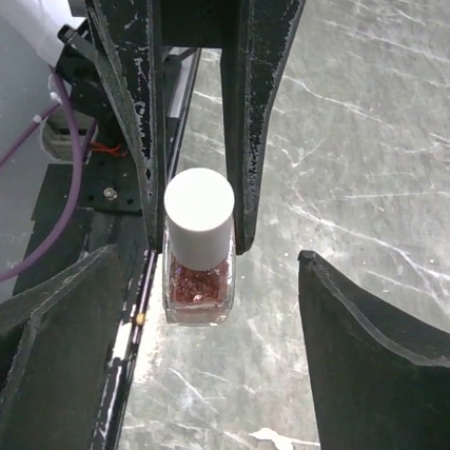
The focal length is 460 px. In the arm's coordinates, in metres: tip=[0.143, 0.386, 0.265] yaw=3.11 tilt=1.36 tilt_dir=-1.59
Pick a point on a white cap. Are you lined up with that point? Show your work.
White cap: pixel (198, 196)
Spot straight below the gripper: (206, 259)
Gap right in the image ≈ 0.005 m
Gap up in the image ≈ -0.005 m, ignoring height (the point only appears above the landing spot because of the viewpoint)
Image right, in the arm's axes = (cos(yaw), sin(yaw)) = (cos(3.11), sin(3.11)) = (-1.000, 0.032)
Image up, in the arm's axes = (-sin(yaw), cos(yaw)) = (-0.032, -1.000)
Move = gap right · image right + gap up · image up = 0.005 · (-1.000, 0.032) + (-0.005) · (-0.032, -1.000) = (-0.005, 0.005) m
Target = tip + move = (0.143, 0.386) + (-0.005, 0.005) = (0.138, 0.391) m
Distance to move = √((-0.005)² + 0.005²) = 0.007 m
Lined up (within 0.02 m)? 0.007 < 0.02, so yes
